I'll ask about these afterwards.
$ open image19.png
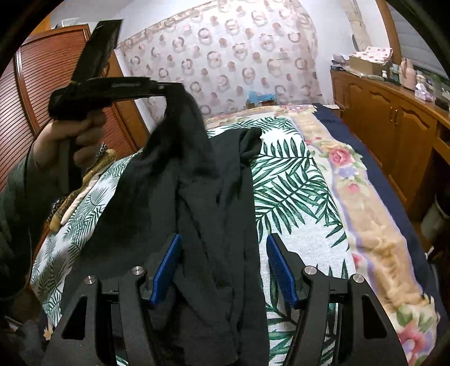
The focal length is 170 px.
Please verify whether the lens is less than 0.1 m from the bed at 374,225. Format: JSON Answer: {"answer": false}
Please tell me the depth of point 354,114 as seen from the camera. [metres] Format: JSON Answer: {"answer_m": 1.163}
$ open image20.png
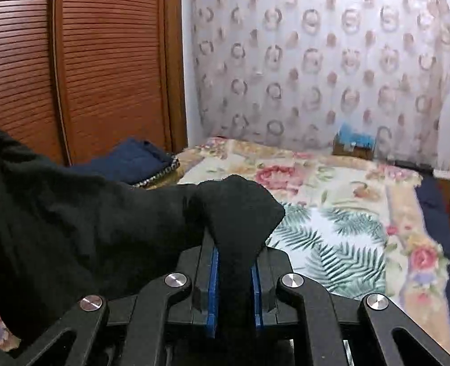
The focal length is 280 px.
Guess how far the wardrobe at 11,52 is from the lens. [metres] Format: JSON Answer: {"answer_m": 0.694}
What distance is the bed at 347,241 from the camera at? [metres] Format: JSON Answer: {"answer_m": 0.604}
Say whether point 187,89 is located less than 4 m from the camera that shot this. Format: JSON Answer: {"answer": true}
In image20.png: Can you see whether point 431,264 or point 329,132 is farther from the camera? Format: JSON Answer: {"answer": "point 329,132"}
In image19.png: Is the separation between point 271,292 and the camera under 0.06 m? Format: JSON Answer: {"answer": false}
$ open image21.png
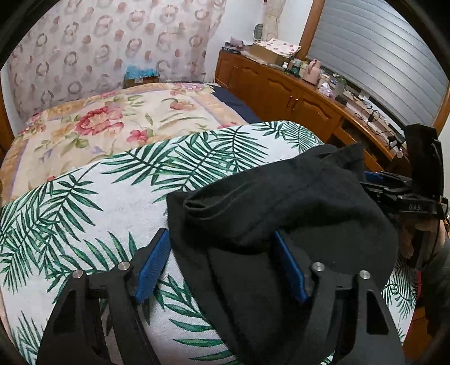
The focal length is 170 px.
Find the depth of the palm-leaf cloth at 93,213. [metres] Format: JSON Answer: {"answer_m": 0.111}
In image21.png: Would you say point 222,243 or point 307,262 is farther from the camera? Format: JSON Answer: {"answer": "point 222,243"}
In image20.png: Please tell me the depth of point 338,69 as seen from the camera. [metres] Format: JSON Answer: {"answer_m": 1.880}
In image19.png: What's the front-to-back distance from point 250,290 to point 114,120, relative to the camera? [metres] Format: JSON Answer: {"answer_m": 0.984}
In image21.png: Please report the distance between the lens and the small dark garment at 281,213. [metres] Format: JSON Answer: {"answer_m": 0.108}
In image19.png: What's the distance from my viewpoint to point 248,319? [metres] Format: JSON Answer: {"answer_m": 0.093}
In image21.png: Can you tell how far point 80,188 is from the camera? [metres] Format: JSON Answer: {"answer_m": 0.121}
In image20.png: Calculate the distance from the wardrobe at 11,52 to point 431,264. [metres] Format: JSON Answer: {"answer_m": 1.613}
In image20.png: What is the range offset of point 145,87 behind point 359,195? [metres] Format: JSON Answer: {"answer_m": 0.222}
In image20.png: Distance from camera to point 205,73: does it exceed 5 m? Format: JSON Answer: {"answer": false}
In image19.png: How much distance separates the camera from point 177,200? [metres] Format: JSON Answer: {"answer_m": 0.170}
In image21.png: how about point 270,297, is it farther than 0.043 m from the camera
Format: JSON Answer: {"answer": true}
